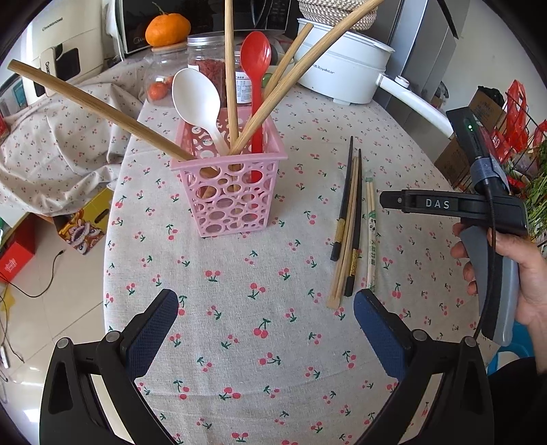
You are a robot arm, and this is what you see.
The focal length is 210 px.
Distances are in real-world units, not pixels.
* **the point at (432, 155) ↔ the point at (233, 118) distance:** 151 centimeters.
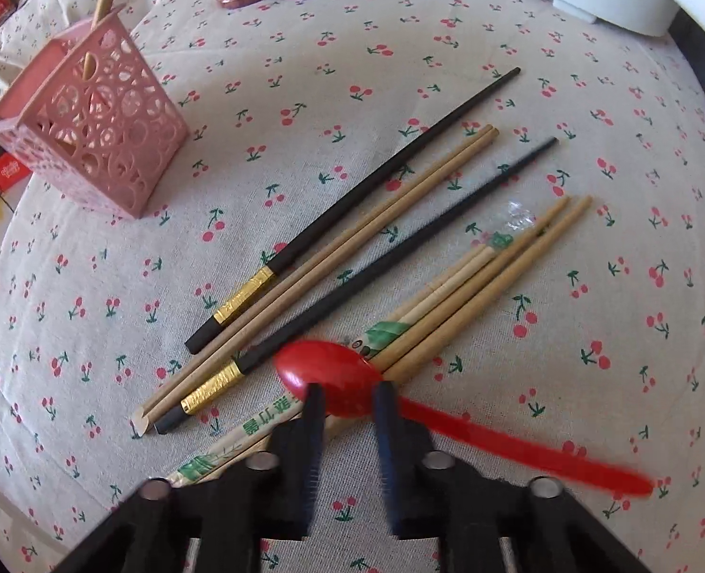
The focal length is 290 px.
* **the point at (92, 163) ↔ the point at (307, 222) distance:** 11 centimeters.
